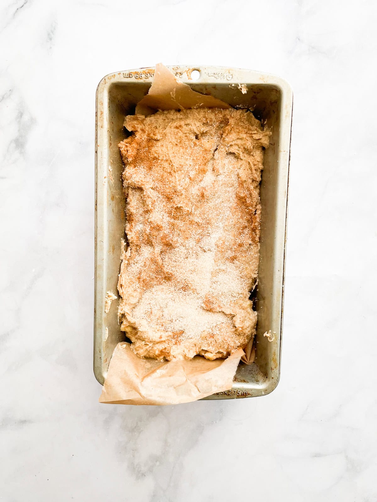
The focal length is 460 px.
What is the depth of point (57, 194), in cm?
41.1
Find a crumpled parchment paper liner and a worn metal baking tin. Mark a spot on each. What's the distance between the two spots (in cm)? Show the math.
Crumpled parchment paper liner: pixel (154, 372), depth ≈ 34.4 cm
Worn metal baking tin: pixel (272, 206), depth ≈ 33.1 cm
Offset in the image plane ≈ 15.0 cm
Depth offset = 34.4 − 33.1 = 1.3 cm
Straight-line distance = √(offset in the image plane² + depth offset²) = √(15.0² + 1.3²) = 15.1 cm
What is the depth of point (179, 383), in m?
0.33
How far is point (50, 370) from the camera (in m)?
0.42
